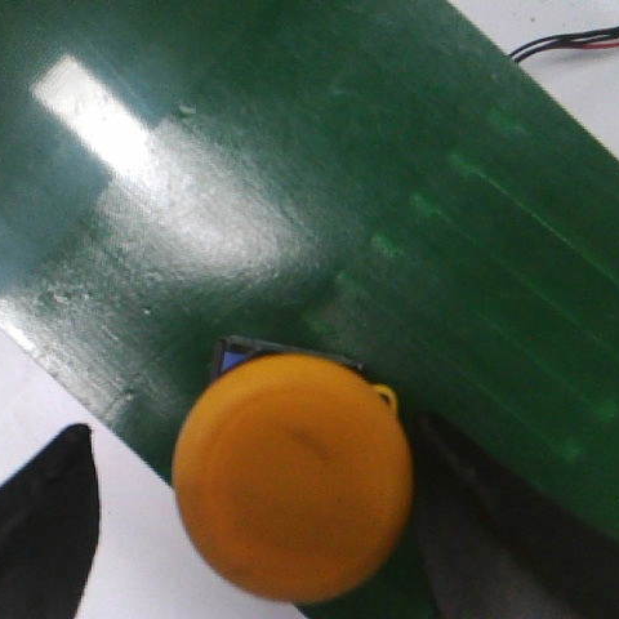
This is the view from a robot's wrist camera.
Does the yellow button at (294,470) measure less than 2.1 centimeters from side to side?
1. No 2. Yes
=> 1.
